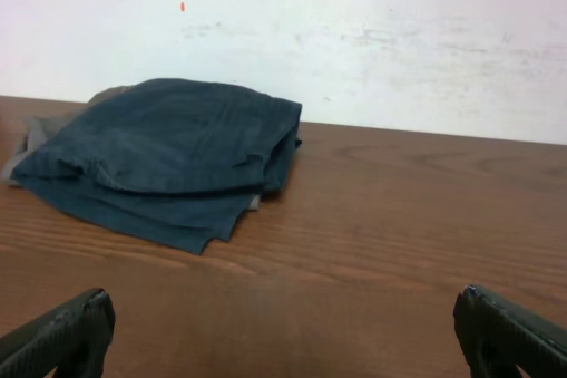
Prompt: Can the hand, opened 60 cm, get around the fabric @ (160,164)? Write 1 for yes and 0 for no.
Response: 1

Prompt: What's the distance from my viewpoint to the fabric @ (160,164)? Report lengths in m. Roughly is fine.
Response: 0.39

